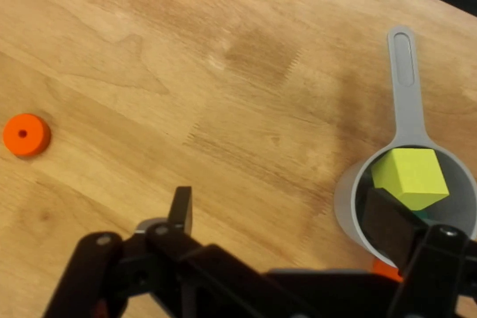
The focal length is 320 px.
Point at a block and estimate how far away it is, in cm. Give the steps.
Pixel: (407, 173)
Edges: (397, 148), (419, 209)
Size in pixels = √((419 − 397)² + (209 − 148)²) = 65 px
Physical size ≈ 4.5 cm
Distance from the camera = focal length × physical size / size in pixels = 320 × 4.5 / 65 = 22.2 cm
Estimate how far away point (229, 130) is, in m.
0.283
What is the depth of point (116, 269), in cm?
9.8
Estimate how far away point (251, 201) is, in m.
0.276
